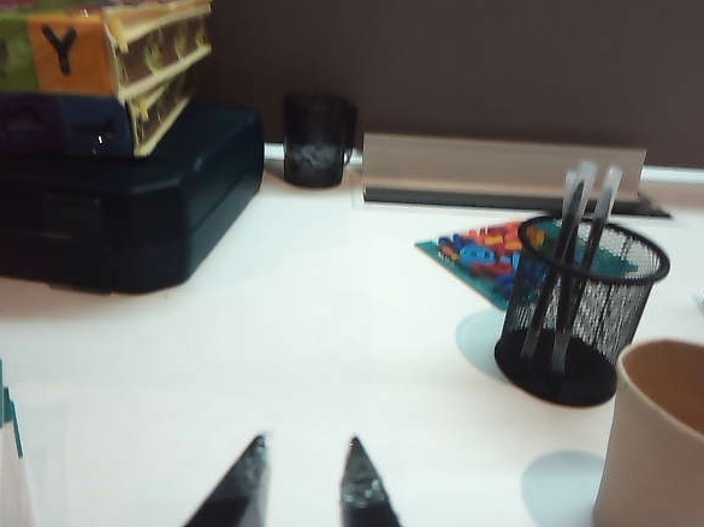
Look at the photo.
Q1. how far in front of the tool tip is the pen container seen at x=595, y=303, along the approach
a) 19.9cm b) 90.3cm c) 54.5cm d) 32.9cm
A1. a)

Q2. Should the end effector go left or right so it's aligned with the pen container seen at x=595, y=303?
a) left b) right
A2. b)

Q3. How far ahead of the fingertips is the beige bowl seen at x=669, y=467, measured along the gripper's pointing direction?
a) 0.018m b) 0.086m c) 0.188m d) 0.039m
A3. b)

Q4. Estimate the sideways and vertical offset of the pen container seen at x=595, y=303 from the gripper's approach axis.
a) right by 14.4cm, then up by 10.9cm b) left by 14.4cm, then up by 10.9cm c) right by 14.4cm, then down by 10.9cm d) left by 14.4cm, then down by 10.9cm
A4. c)

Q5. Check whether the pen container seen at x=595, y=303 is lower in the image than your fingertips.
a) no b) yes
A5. a)

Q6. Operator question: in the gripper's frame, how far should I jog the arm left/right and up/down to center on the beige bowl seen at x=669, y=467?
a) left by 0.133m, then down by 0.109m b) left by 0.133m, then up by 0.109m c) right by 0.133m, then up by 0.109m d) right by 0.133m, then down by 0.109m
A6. d)

